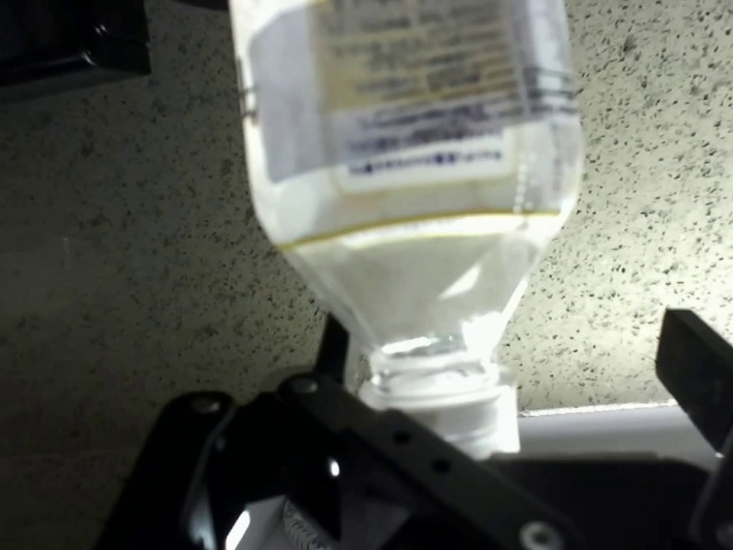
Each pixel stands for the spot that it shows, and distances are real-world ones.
**Question:** I'm wondering how far the spot at column 171, row 361 is from the spot at column 617, row 376.
**Answer:** approximately 31.6 cm

**Question:** What depth does the camera see the spot at column 158, row 350 at?
**Answer:** approximately 42.9 cm

**Question:** the spot at column 617, row 376 or the spot at column 433, row 171 nearer to camera
**Answer:** the spot at column 433, row 171

